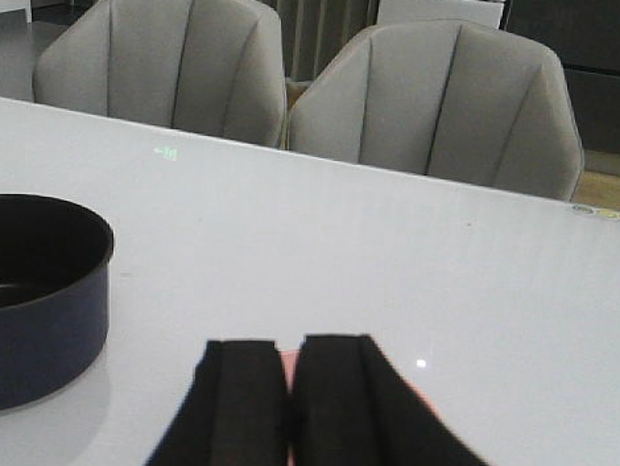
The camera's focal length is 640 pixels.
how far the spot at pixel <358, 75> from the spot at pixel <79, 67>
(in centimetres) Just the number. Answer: 50.0
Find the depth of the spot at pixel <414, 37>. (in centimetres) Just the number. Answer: 111.5
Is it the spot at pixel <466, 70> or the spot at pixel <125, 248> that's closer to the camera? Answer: spot at pixel <125, 248>
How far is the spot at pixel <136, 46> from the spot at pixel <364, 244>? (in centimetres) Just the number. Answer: 70.9
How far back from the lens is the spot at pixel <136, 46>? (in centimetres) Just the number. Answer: 117.7
